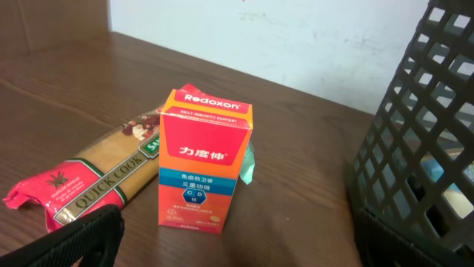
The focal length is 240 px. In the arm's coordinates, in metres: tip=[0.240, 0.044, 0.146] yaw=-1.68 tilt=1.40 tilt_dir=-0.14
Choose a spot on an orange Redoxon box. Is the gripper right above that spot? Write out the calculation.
Orange Redoxon box: pixel (206, 128)
Where the gripper would land: below the image
Offset right in the image ≈ -0.019 m
Offset up in the image ≈ 0.088 m
Image right, in the arm's axes = (cos(yaw), sin(yaw)) = (cos(-1.68), sin(-1.68)) = (-0.109, -0.994)
Image up, in the arm's axes = (-sin(yaw), cos(yaw)) = (0.994, -0.109)
Move = offset right · image right + offset up · image up = -0.019 · (-0.109, -0.994) + 0.088 · (0.994, -0.109) = (0.090, 0.009) m
New position = tip + move = (0.240, 0.044) + (0.090, 0.009) = (0.330, 0.053) m
Distance to move = √(0.090² + 0.009²) = 0.090 m
Lined up (within 0.02 m)? 0.090 ≥ 0.02, so no
